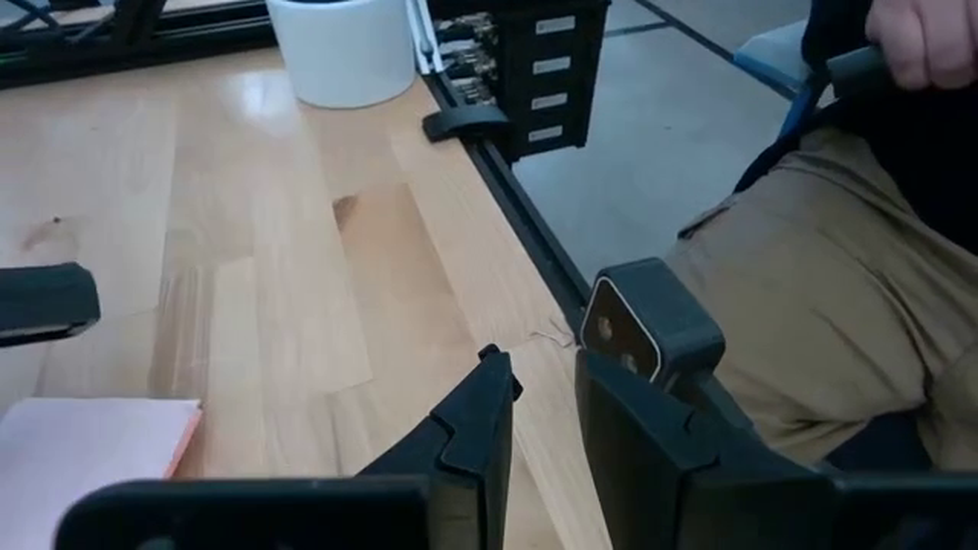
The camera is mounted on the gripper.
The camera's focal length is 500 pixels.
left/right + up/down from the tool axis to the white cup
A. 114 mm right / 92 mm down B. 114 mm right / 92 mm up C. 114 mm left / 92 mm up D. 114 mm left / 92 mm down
C. 114 mm left / 92 mm up

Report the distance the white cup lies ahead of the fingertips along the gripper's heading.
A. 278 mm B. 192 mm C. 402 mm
A. 278 mm

